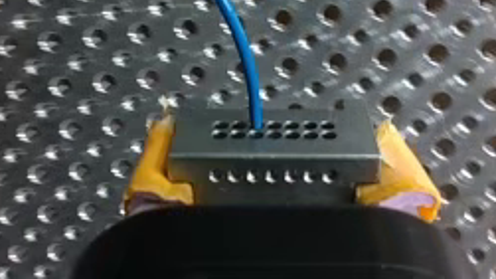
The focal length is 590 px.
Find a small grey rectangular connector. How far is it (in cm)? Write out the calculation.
Location: (301, 161)
Opposite edges: (170, 156), (378, 153)
Apparent size = √((378 - 170)² + (156 - 153)²) = 208 px
Actual size ≈ 4.4 cm
Depth = focal length · actual size / apparent size = 590 · 4.4 / 208 = 12.5 cm
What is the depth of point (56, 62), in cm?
25.8
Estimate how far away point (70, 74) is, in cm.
25.9
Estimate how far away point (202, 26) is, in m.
0.25
